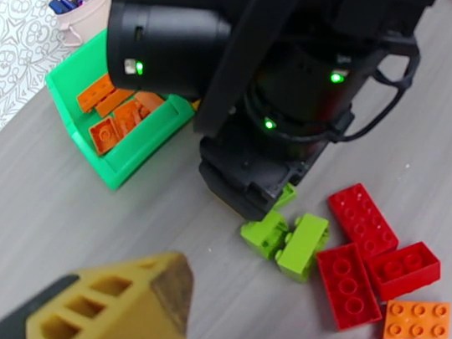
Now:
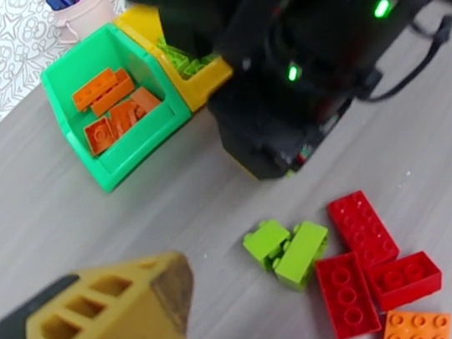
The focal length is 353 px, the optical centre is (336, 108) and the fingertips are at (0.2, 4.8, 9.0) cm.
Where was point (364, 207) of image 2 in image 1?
[364, 199]
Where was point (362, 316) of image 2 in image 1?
[363, 306]
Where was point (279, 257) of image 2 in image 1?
[281, 248]
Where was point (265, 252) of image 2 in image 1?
[268, 244]
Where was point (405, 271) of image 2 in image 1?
[404, 261]
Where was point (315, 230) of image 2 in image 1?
[316, 222]
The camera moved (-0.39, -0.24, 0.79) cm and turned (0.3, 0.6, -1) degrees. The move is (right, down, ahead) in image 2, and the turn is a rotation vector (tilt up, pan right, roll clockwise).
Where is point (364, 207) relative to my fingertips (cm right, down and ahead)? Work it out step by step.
Same point in image 1: (364, 199)
Lens distortion: small
Without the rotation = (364, 199) rotated by (-0.3, -0.6, 1) degrees = (359, 201)
Shift in y = 201 - 207 = -6 px, too small to triangulate
Estimated depth ~ 27.6 cm
Right of the camera ~ 2.3 cm
Down from the camera ~ 7.9 cm
From the fingertips = (right, down, depth) - fingertips = (2.3, 7.9, 27.6) - (0.2, 4.8, 9.0) = (2.1, 3.1, 18.6) cm
Would closing now pinch that exact spot? no
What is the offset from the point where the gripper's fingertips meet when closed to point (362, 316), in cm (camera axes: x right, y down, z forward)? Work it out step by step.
Same point in image 1: (363, 306)
Lens distortion: small
Without the rotation = (363, 306) rotated by (-0.3, -0.6, 1) degrees = (356, 309)
Shift in y = 309 - 316 = -7 px, too small to triangulate
Estimated depth ~ 21.2 cm
Right of the camera ~ 1.8 cm
Down from the camera ~ 14.6 cm
From the fingertips = (right, down, depth) - fingertips = (1.8, 14.6, 21.2) - (0.2, 4.8, 9.0) = (1.6, 9.8, 12.2) cm
Would closing now pinch that exact spot? no
